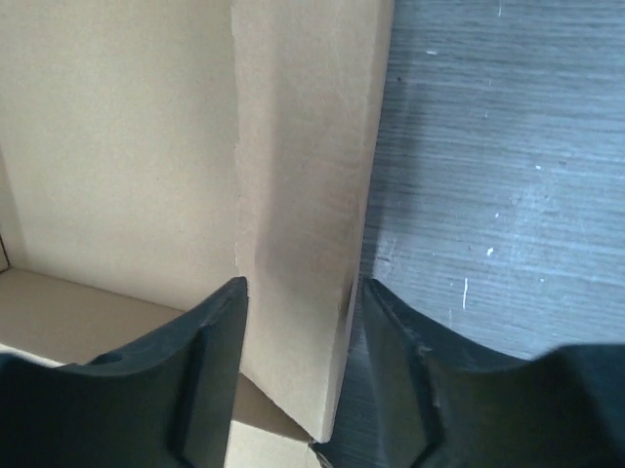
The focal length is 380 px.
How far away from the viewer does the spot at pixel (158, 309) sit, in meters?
0.246 m
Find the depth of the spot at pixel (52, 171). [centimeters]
23.6 cm
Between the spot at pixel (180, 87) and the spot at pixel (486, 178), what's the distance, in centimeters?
15.3 cm
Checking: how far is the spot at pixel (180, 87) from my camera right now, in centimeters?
19.2 cm
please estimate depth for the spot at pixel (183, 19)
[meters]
0.179 m
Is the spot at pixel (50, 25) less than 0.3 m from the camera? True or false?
true
